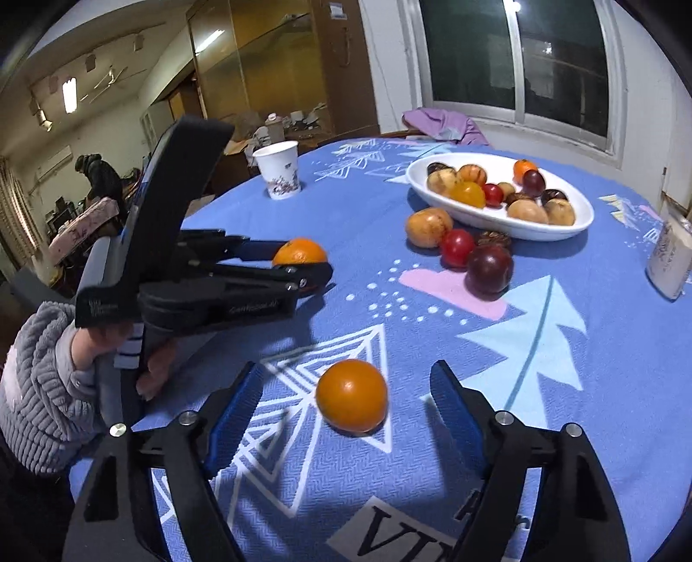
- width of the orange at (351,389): 3.6 centimetres
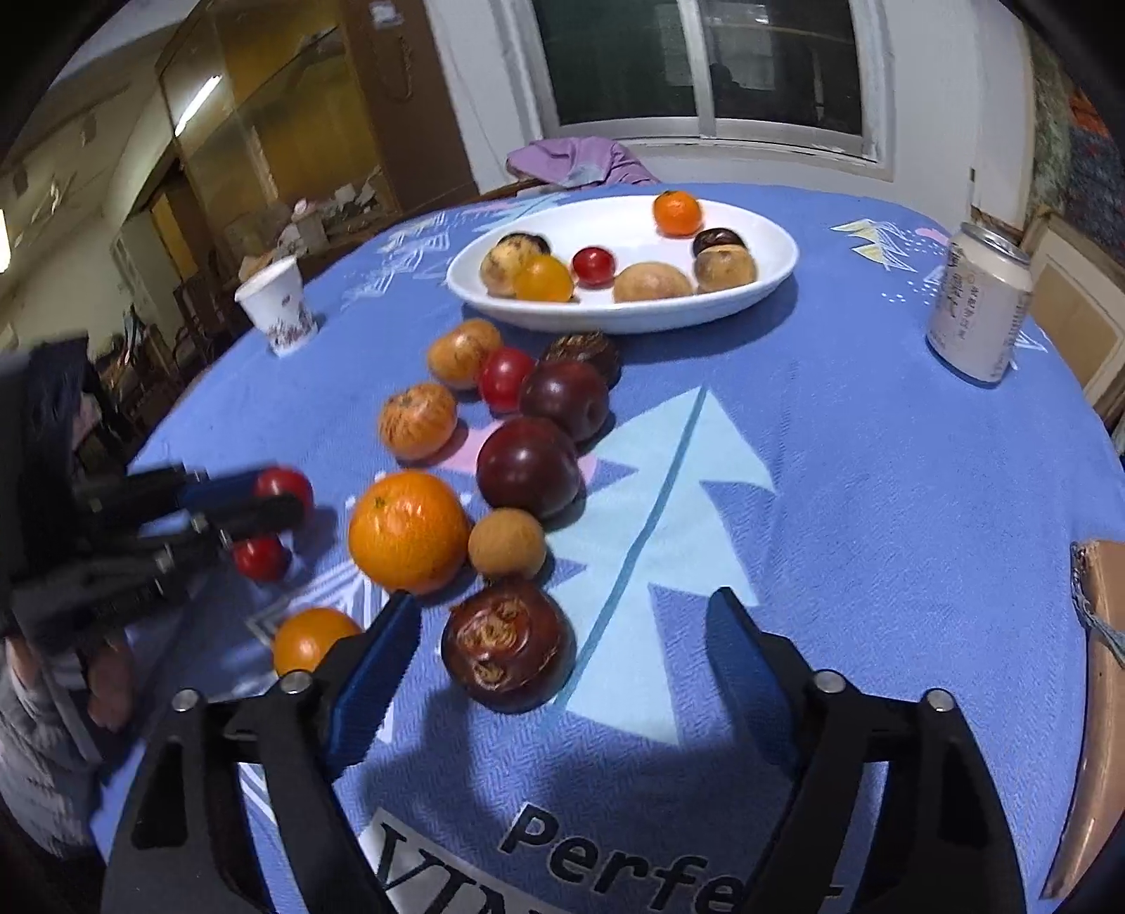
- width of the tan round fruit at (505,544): 2.6 centimetres
